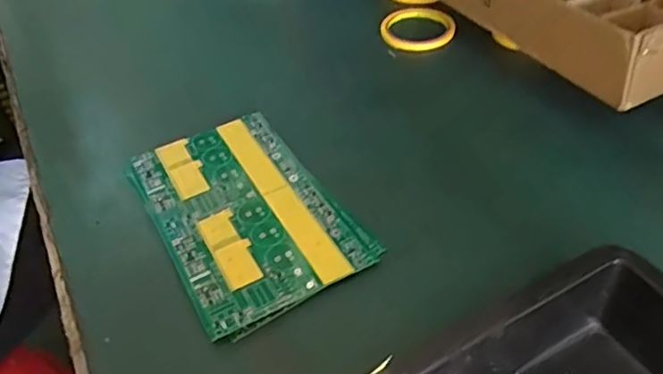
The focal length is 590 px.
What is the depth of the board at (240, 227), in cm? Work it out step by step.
Opposite edges: (180, 138), (272, 321)
True size ≈ 18.7 cm
Apparent size = sqrt((272 - 180)^2 + (321 - 138)^2) = 205 px
Depth = focal length * true size / apparent size = 590 * 18.7 / 205 = 53.8 cm
